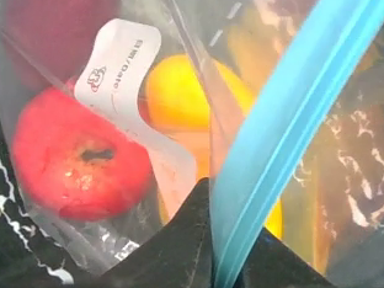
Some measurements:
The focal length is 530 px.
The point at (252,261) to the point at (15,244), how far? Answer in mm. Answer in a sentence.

The estimated distance from the point at (15,244) to the point at (252,261) is 263 mm.

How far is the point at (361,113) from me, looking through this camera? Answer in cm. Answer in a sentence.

The point at (361,113) is at a depth of 37.4 cm.

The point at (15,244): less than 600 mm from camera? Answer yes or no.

yes

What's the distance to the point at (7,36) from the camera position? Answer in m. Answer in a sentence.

The camera sees the point at (7,36) at a depth of 0.312 m.

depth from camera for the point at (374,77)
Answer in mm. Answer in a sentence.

Relative to the camera, the point at (374,77) sits at a depth of 378 mm.

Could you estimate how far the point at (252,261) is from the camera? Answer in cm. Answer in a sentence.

The camera sees the point at (252,261) at a depth of 8.8 cm.

